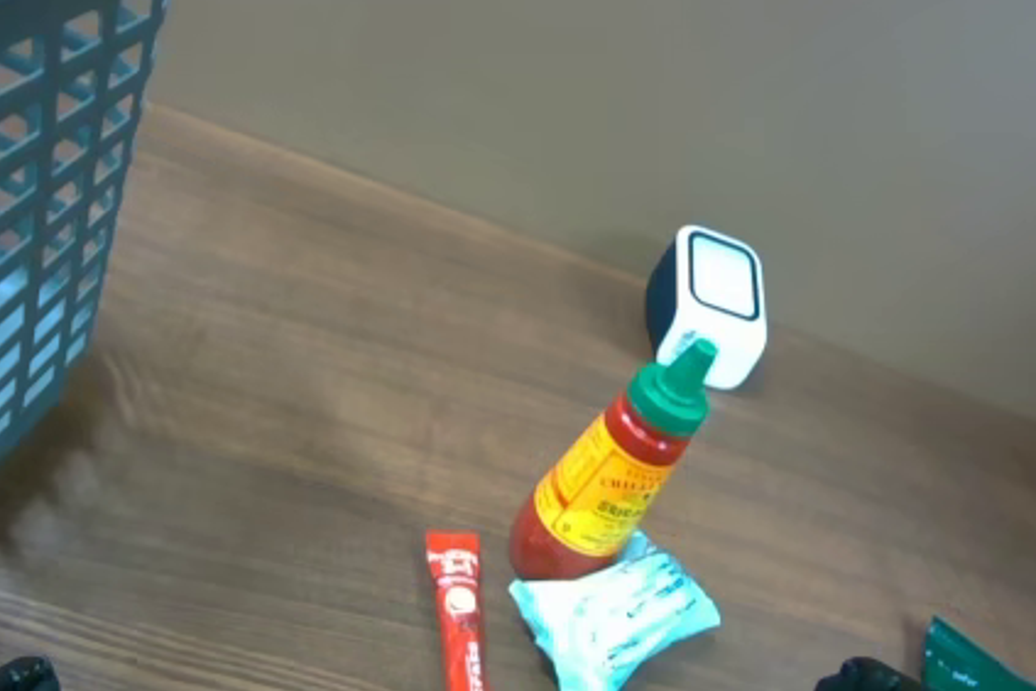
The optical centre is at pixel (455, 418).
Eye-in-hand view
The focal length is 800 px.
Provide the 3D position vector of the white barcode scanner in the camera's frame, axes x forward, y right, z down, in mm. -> (684, 217, -111)
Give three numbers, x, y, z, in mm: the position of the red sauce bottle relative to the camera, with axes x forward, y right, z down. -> (438, 73, 50)
